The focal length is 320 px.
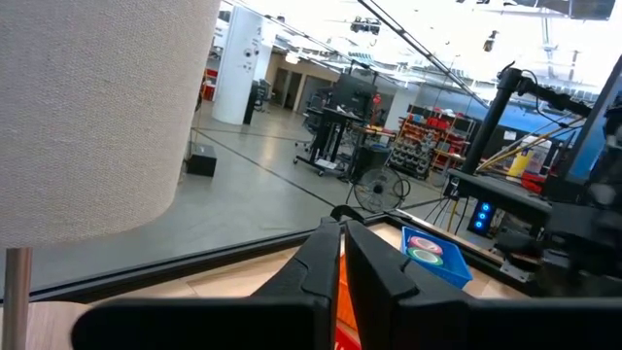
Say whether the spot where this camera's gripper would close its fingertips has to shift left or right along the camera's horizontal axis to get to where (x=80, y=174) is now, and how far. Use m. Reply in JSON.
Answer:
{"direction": "left", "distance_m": 0.109}

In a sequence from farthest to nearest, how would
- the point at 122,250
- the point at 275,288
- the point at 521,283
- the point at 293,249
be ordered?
the point at 122,250 > the point at 521,283 > the point at 293,249 > the point at 275,288

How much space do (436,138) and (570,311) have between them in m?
4.323

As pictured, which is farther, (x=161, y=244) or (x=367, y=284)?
(x=161, y=244)

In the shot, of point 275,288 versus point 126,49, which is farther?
point 126,49

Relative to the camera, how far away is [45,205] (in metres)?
0.127

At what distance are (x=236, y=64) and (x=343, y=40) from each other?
154.3cm

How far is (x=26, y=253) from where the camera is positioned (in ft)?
0.622

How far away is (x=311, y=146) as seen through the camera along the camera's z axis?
363.6 cm

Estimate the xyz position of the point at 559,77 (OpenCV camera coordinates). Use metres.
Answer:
(2.965, -1.216, 3.755)

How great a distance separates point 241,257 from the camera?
0.466m

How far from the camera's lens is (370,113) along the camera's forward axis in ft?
11.598

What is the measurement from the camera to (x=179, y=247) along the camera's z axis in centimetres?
163.1

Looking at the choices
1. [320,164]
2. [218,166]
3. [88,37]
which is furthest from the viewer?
[320,164]

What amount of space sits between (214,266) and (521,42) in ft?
15.356

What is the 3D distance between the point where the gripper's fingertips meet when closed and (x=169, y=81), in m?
0.111

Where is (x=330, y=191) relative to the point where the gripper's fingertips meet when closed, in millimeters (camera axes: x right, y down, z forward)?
(171, 117, 3197)

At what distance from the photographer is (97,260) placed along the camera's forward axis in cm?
135.6

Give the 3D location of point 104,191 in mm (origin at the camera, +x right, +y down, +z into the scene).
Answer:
(-96, 6, 143)

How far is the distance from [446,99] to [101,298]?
14.811ft

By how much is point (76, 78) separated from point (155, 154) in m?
0.049

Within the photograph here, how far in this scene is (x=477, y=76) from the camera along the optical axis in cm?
406.4

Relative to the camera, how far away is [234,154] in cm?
368.9

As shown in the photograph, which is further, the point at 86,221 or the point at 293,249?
the point at 293,249

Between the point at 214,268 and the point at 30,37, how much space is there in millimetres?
367

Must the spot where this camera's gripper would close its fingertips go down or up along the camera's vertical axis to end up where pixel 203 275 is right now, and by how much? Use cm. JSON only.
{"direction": "down", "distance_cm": 10.8}

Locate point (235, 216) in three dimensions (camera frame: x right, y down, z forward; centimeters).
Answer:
(-53.9, 26.5, 217.7)
